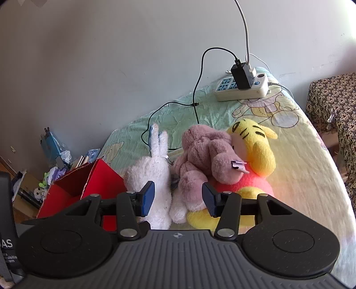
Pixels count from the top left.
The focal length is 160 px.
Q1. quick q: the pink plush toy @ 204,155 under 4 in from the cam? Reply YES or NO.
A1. NO

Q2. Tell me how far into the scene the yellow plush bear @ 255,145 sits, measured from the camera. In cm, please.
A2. 18.9 cm

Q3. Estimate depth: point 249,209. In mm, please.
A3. 84 mm

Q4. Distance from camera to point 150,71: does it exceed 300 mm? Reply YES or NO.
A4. YES

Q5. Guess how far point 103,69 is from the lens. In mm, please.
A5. 594 mm

